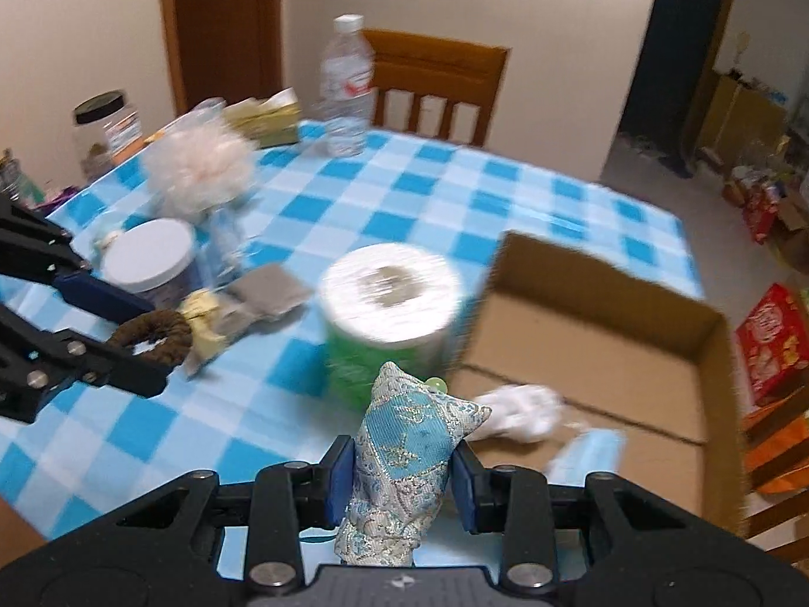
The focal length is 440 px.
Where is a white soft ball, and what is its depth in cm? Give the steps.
Position in the image: (520, 413)
Edges: (517, 442), (519, 384)
Span in the image = √((519 − 517)² + (442 − 384)²) = 58 px
Actual span ≈ 4.4 cm
Depth = focal length × actual span / span in the image = 440 × 4.4 / 58 = 33.4 cm
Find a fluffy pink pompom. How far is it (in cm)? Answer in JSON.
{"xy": [200, 167], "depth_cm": 43.6}
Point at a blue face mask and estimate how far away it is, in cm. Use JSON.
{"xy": [587, 456], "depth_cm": 29.1}
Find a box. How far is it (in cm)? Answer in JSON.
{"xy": [592, 321], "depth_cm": 42.3}
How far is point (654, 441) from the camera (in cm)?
33.5
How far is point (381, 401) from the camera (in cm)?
13.8
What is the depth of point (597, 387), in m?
0.370
